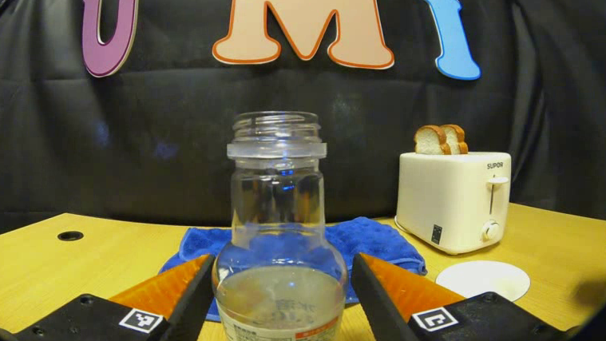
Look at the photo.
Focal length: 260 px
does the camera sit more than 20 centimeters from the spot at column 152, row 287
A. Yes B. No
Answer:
B
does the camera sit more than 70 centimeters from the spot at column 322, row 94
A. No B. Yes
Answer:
A
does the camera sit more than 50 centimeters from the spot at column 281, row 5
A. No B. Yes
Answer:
A
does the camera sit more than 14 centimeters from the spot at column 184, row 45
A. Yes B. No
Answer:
A
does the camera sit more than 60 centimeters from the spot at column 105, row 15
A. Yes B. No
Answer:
B
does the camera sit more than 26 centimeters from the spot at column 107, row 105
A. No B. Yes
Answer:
B
